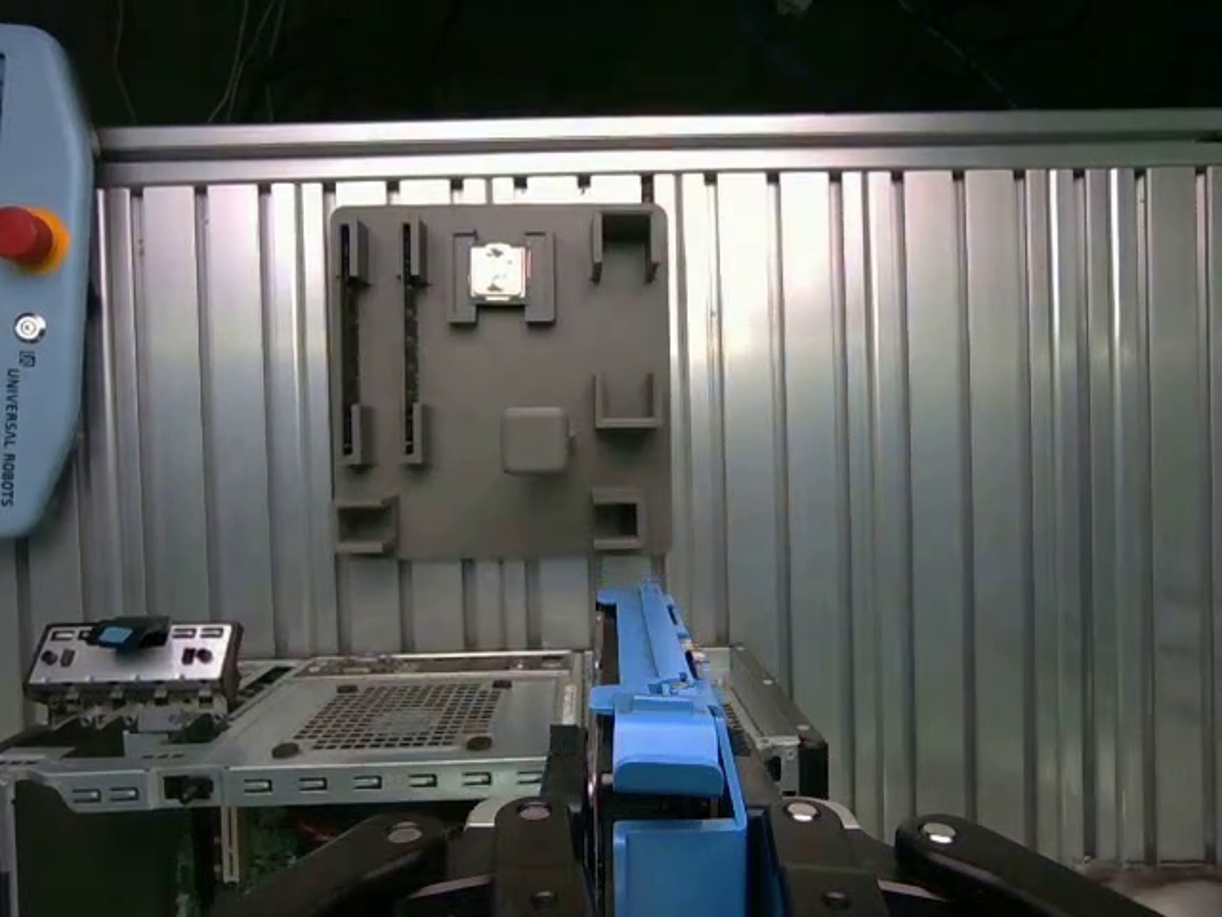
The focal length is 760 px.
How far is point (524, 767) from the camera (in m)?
0.30
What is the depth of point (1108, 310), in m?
0.49
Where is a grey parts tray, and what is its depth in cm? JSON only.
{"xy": [503, 348], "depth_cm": 46.5}
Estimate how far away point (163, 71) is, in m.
1.30
